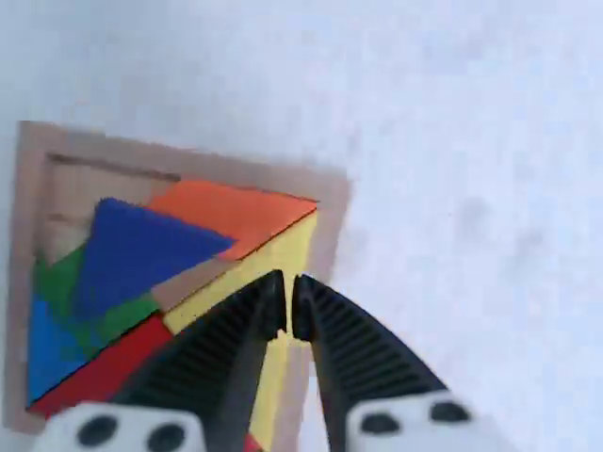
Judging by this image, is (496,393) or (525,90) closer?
(525,90)

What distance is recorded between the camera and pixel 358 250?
0.156 meters

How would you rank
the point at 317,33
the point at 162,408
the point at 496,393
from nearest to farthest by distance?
the point at 162,408 < the point at 317,33 < the point at 496,393

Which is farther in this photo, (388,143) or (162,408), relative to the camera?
(388,143)

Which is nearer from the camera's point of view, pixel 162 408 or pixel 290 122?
pixel 162 408

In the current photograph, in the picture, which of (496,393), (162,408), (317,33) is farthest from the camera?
(496,393)

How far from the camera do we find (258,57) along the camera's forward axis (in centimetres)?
14.3

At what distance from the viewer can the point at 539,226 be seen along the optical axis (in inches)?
5.95

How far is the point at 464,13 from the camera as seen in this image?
138 millimetres

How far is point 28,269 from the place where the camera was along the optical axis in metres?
0.157

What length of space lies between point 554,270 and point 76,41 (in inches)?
7.34

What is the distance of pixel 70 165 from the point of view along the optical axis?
15.2cm

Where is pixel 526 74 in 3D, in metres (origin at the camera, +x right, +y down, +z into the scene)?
(0.071, -0.050, 0.141)

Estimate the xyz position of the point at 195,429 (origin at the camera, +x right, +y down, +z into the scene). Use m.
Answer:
(-0.020, 0.034, 0.072)

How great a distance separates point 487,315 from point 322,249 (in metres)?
0.068

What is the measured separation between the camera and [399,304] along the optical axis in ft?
0.524

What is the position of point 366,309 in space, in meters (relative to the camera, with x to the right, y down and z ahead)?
(0.021, 0.031, 0.161)

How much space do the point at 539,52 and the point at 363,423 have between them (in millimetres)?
130

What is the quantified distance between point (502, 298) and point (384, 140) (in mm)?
73

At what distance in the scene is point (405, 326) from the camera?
16.2 centimetres

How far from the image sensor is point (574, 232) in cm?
15.1

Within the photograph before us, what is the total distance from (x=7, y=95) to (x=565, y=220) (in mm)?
203

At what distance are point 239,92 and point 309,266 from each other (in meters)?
0.065
